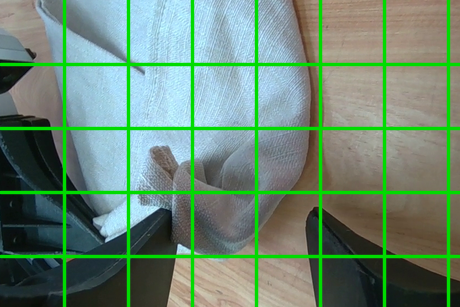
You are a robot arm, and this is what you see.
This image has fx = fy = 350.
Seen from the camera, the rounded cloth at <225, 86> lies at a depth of 18.1 cm.
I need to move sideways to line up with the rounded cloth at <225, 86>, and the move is 0.8 cm to the left.
